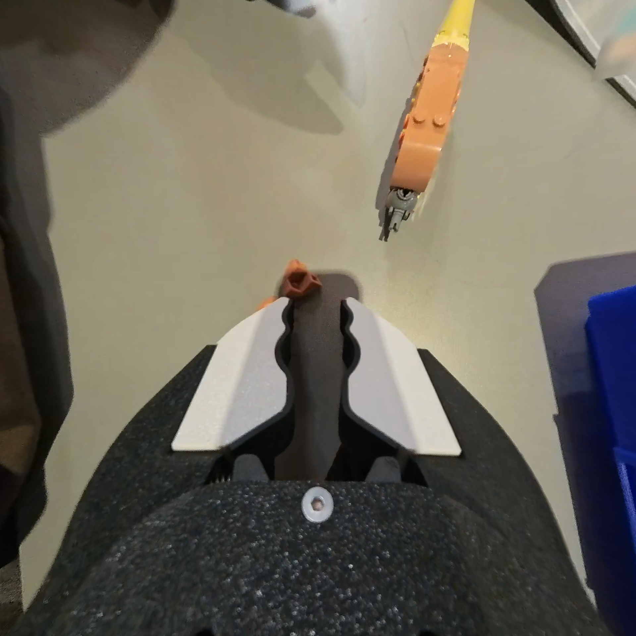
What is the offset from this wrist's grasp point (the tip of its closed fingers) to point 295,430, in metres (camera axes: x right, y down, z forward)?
(-0.012, 0.071, 0.005)

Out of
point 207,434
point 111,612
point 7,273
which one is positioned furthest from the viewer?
point 7,273

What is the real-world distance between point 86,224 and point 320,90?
17.4 centimetres

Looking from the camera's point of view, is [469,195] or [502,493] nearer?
[502,493]

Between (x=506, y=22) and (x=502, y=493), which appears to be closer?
(x=502, y=493)

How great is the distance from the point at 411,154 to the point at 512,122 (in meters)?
0.09

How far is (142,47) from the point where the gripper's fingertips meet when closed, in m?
0.22

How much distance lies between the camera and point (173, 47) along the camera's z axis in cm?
18.1

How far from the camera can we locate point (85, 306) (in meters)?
0.17

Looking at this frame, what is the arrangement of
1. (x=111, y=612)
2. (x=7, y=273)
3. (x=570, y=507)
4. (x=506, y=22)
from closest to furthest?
(x=111, y=612) < (x=570, y=507) < (x=506, y=22) < (x=7, y=273)

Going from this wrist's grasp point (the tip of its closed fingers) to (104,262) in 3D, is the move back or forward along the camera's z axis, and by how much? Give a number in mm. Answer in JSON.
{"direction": "forward", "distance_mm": 27}

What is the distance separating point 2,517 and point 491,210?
0.32 m

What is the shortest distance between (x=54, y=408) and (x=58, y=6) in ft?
0.94

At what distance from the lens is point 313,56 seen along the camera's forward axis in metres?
0.17

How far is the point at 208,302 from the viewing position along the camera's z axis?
0.531 ft

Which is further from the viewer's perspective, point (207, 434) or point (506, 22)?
point (506, 22)

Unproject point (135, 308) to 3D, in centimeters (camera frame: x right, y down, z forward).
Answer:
(-11.4, -0.6, 16.7)

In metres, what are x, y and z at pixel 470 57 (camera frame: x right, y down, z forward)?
(0.089, -0.153, 0.157)

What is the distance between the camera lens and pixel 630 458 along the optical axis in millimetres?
103

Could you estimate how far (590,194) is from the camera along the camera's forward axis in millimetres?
142

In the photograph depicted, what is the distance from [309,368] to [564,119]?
198mm

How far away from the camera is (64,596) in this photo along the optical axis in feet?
0.14

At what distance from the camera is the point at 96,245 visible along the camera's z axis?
17.4cm

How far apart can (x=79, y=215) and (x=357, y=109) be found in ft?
0.63

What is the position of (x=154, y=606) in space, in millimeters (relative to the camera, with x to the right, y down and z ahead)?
(-24, 42, 38)

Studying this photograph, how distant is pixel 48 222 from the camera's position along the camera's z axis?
179mm

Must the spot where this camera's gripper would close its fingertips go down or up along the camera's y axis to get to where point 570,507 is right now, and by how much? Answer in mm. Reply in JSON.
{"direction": "down", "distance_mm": 101}
